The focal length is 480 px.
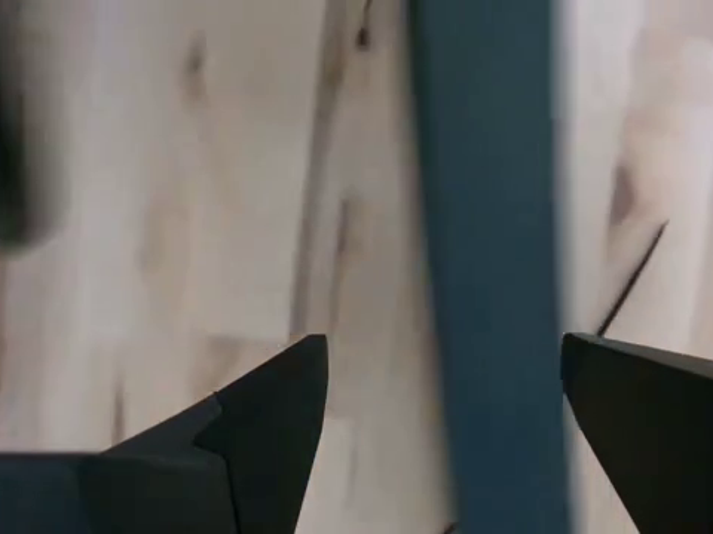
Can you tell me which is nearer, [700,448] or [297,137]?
[700,448]

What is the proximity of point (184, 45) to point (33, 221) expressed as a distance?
0.10m

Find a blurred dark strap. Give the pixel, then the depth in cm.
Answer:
[493,252], 19.8 cm

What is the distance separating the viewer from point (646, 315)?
201mm

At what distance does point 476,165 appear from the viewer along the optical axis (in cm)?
19.7

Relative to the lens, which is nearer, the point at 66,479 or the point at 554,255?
the point at 66,479

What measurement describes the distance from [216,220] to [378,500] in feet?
0.46

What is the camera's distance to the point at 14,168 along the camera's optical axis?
21.1cm

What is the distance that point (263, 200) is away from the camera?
8.12 inches

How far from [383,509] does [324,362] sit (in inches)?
5.74

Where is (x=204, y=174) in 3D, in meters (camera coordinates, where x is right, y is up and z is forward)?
(-0.063, 0.039, 0.207)

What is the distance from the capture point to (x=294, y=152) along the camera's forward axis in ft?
0.67

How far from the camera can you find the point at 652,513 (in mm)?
71

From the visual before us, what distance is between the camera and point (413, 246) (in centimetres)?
20.4

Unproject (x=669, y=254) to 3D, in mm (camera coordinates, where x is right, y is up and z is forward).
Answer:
(138, 6, 199)

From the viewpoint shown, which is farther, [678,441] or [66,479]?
[678,441]

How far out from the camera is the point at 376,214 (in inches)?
8.04

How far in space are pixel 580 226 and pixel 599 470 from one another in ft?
0.36
